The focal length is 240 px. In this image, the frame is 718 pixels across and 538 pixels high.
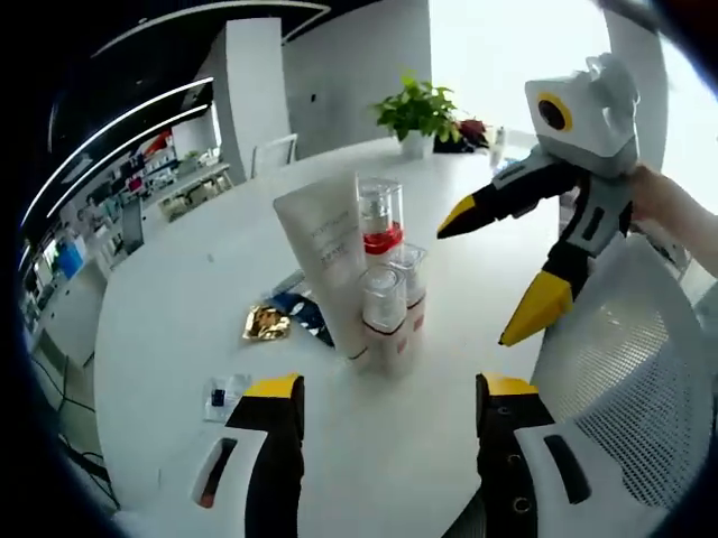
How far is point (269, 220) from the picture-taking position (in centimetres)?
52.8

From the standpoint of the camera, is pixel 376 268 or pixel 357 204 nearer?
pixel 357 204

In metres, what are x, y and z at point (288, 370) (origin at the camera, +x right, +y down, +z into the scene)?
(-0.102, 0.104, 0.232)

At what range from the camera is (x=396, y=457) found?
0.16 meters

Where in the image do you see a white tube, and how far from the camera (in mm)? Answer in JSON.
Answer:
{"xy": [325, 263], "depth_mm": 142}

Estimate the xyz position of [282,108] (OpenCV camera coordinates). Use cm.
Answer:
(-113.4, -190.8, 203.3)

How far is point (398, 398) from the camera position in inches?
8.09

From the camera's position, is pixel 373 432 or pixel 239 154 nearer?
pixel 373 432

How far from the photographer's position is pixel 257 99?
1.73 m

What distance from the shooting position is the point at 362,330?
0.19m

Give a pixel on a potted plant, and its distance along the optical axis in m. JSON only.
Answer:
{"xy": [417, 110], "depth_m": 0.764}

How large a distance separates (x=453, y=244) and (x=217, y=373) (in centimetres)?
40.8

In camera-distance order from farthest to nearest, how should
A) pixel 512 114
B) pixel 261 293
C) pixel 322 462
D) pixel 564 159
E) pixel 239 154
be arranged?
pixel 239 154, pixel 512 114, pixel 261 293, pixel 322 462, pixel 564 159

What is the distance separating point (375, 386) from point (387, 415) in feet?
0.11

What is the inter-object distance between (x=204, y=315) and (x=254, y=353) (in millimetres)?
138

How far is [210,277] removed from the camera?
1.214ft

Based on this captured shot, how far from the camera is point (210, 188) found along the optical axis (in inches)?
109.31

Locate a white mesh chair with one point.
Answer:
(617, 370)

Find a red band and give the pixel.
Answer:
(384, 240)

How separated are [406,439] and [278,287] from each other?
27.2 cm

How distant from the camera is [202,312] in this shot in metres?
0.30

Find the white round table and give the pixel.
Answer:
(168, 291)
